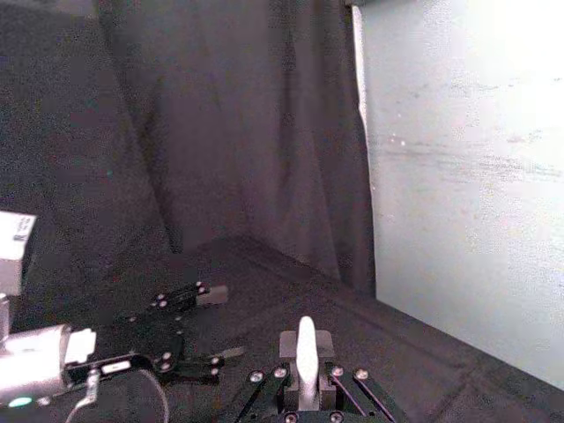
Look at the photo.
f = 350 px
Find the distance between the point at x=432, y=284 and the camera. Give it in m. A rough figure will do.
0.81
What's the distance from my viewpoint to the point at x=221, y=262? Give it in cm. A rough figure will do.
73
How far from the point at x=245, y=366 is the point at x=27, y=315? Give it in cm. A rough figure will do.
49
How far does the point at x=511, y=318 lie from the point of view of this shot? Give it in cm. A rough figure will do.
68
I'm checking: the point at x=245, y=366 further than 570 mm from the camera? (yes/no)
No
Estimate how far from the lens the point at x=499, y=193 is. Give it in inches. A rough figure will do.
25
